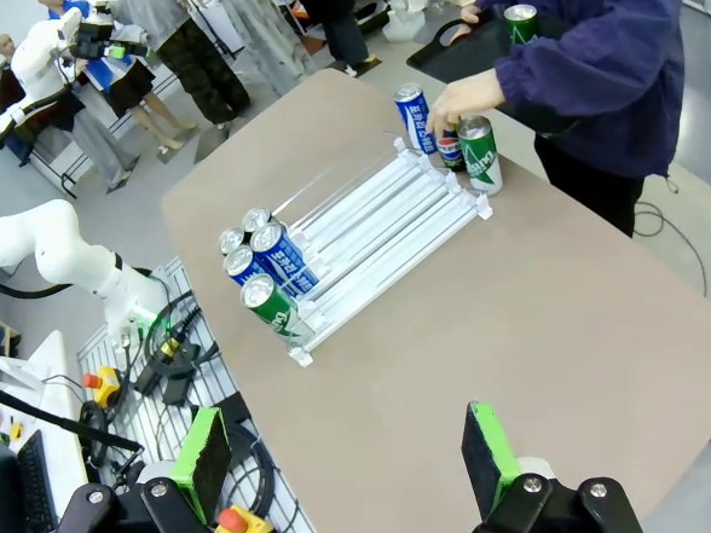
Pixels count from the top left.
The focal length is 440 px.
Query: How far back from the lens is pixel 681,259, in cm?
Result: Pixel 681,259 sits about 133 cm away.
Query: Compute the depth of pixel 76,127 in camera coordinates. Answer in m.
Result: About 3.08 m.
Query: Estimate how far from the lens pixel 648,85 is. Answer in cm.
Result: That's 48 cm.
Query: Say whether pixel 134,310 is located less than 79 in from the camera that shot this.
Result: yes
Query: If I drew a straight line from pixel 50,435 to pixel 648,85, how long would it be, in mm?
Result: Straight line: 1487 mm.
